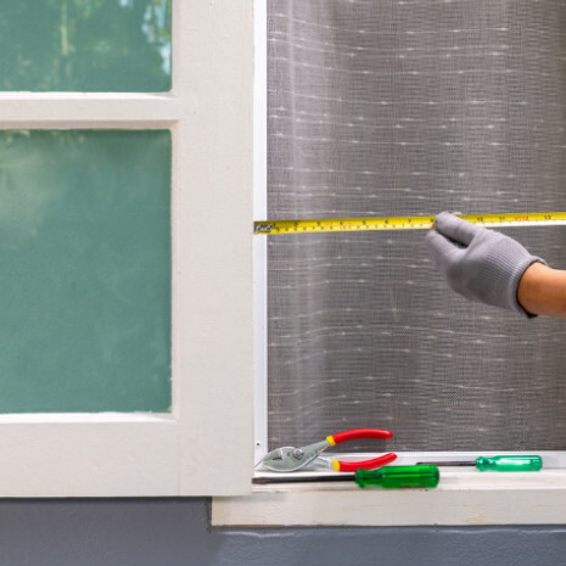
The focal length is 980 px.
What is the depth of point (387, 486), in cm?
113.3
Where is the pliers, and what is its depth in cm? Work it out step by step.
Position in the image: (314, 450)
Endpoints: (259, 463), (394, 453)
Size in pixels = sqrt((394 - 259)^2 + (463 - 453)^2) = 135 px
Physical size ≈ 16.3 cm
Distance from the camera = focal length * physical size / size in pixels = 980 * 16.3 / 135 = 118.3 cm
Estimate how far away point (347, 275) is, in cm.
123.2
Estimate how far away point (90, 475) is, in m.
1.09
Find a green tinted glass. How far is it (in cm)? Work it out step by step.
Position in the image: (46, 272)
Endpoints: (44, 410), (49, 130)
Size in pixels = sqrt((49 - 44)^2 + (410 - 130)^2) = 280 px
Physical size ≈ 32.0 cm
Distance from the camera = focal length * physical size / size in pixels = 980 * 32.0 / 280 = 112.0 cm
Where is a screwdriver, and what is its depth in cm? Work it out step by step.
Position in the image: (370, 477)
Endpoints: (253, 480), (438, 475)
Size in pixels = sqrt((438 - 253)^2 + (480 - 475)^2) = 185 px
Physical size ≈ 21.3 cm
Distance from the camera = focal length * physical size / size in pixels = 980 * 21.3 / 185 = 112.8 cm
